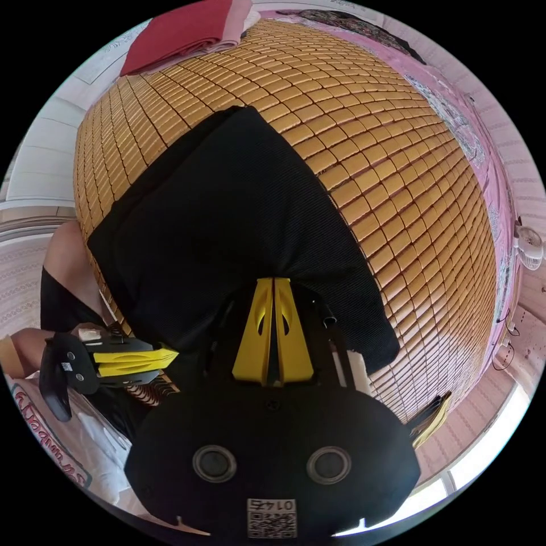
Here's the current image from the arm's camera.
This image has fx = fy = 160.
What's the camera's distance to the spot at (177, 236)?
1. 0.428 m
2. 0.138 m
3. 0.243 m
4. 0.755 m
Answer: 2. 0.138 m
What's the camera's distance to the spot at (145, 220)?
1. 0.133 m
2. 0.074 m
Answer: 1. 0.133 m
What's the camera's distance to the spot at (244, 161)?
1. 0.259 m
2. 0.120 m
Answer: 2. 0.120 m
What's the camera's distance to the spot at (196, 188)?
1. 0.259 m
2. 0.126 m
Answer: 2. 0.126 m
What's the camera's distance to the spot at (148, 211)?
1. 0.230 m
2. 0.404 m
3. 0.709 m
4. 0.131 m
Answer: 4. 0.131 m
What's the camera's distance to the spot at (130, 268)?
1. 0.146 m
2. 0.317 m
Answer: 1. 0.146 m
